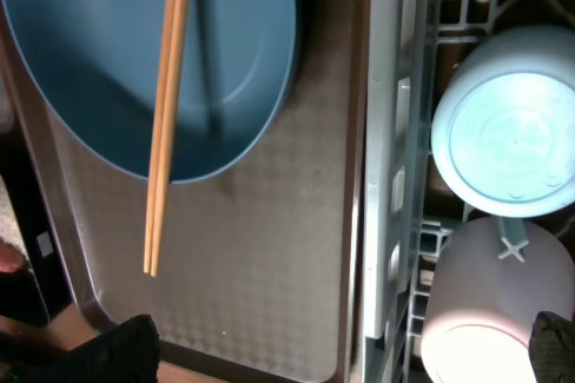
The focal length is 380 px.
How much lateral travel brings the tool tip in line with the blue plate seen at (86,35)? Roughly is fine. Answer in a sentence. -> The lateral offset of the blue plate from the gripper fingertips is 18 cm to the left.
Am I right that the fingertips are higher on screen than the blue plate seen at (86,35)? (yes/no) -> No.
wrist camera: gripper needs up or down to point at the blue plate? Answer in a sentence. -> In the wrist camera frame, the gripper points at the blue plate by going up.
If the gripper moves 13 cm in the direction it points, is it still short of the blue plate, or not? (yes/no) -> Yes.
